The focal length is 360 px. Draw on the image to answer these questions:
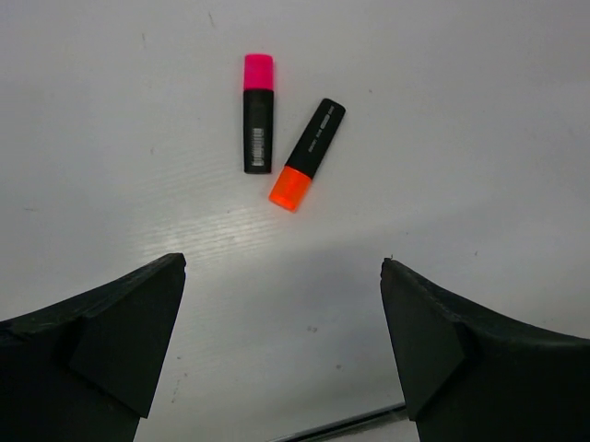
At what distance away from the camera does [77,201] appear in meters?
0.312

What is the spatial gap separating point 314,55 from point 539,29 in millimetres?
223

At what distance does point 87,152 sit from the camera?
1.033 ft

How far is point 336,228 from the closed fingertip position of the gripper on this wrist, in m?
0.180

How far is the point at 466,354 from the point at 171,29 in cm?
35.8

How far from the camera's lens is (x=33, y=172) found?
31.1 centimetres

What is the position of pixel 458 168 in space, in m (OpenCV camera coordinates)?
(0.152, -0.052, 0.334)

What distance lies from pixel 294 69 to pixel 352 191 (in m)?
0.124

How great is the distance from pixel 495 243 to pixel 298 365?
8.28 inches

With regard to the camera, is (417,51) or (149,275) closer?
(149,275)

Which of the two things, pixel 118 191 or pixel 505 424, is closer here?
pixel 505 424

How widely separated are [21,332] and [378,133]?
311 millimetres

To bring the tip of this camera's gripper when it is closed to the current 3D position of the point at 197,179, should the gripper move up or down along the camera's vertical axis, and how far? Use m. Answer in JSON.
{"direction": "up", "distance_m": 0.057}

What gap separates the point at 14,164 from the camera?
1.019 ft

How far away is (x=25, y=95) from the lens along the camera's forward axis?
31.5 cm

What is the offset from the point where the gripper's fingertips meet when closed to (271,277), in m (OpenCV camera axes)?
(-0.014, 0.030, 0.167)

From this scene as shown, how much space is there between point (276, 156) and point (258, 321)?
147 millimetres

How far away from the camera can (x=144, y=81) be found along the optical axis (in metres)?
0.322

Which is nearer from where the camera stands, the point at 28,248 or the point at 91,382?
the point at 91,382

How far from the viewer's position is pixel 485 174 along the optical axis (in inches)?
13.19

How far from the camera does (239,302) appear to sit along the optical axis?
1.029 ft

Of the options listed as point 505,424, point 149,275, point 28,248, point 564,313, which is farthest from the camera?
point 564,313

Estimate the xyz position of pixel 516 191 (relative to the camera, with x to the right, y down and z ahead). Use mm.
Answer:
(207, -30, 336)

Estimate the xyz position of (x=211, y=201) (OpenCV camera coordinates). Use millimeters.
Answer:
(-73, -20, 318)

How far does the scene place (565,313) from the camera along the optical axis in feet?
1.084

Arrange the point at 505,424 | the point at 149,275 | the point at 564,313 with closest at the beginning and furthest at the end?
the point at 505,424
the point at 149,275
the point at 564,313

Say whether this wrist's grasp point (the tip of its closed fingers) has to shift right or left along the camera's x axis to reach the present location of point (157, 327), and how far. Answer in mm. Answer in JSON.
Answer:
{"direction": "left", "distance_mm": 40}
